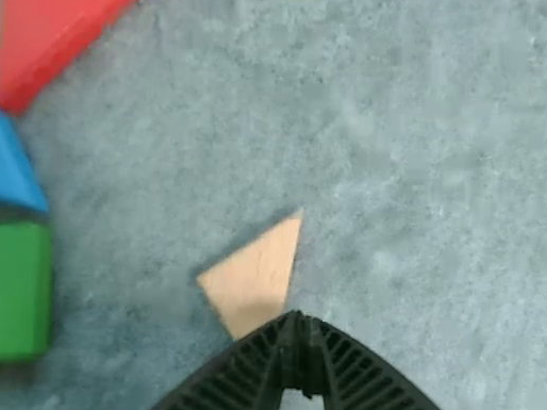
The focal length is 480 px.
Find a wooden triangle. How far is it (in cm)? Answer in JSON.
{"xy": [257, 274], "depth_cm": 13.0}
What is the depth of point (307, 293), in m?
0.138
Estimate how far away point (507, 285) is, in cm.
14.0
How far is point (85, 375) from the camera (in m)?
0.133
